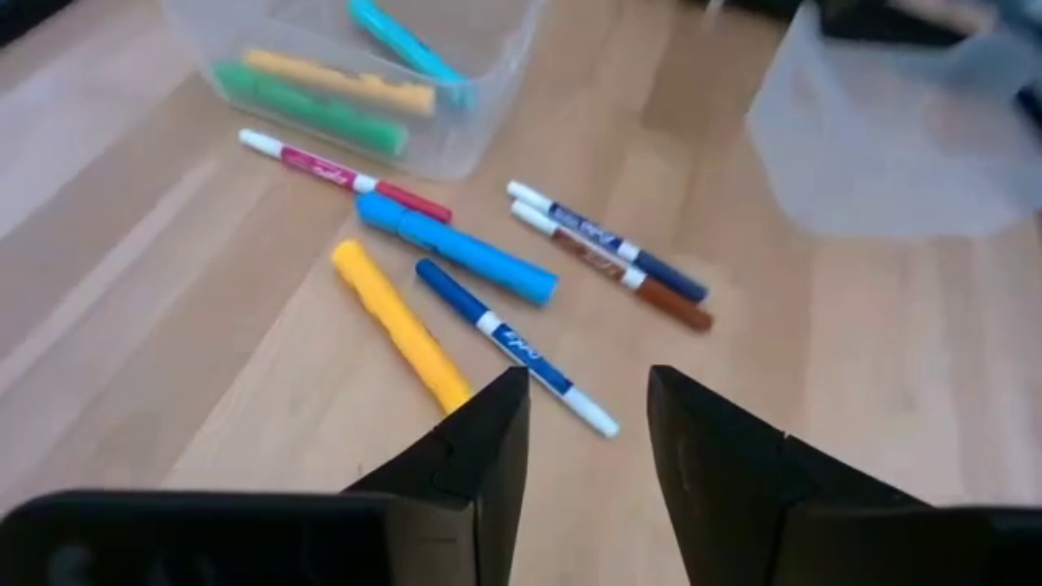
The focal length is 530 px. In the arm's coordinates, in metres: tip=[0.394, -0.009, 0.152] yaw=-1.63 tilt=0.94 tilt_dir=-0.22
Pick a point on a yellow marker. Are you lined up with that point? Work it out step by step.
Yellow marker: pixel (407, 96)
Spot straight below the gripper: (474, 524)
Error right in the picture ≈ -0.056 m
Error up in the picture ≈ 0.194 m
Picture right, in the arm's axes = (cos(yaw), sin(yaw)) = (cos(-1.63), sin(-1.63)) = (-0.059, -0.998)
Picture up, in the arm's axes = (-sin(yaw), cos(yaw)) = (0.998, -0.059)
Move = error right · picture right + error up · picture up = -0.056 · (-0.059, -0.998) + 0.194 · (0.998, -0.059) = (0.197, 0.044) m
Target = tip + move = (0.394, -0.009) + (0.197, 0.044) = (0.591, 0.035) m
Length of the move = √(0.197² + 0.044²) = 0.202 m
Lined up (within 0.02 m)? 0.202 ≥ 0.02, so no
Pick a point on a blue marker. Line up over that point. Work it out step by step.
Blue marker: pixel (472, 310)
Spot straight below the gripper: (474, 524)
Error right in the picture ≈ -0.009 m
Error up in the picture ≈ 0.104 m
Picture right, in the arm's axes = (cos(yaw), sin(yaw)) = (cos(-1.63), sin(-1.63)) = (-0.059, -0.998)
Picture up, in the arm's axes = (-sin(yaw), cos(yaw)) = (0.998, -0.059)
Move = error right · picture right + error up · picture up = -0.009 · (-0.059, -0.998) + 0.104 · (0.998, -0.059) = (0.104, 0.003) m
Target = tip + move = (0.394, -0.009) + (0.104, 0.003) = (0.498, -0.006) m
Length of the move = √(0.104² + 0.003²) = 0.104 m
Lined up before the move (within 0.02 m)? 0.104 ≥ 0.02, so no
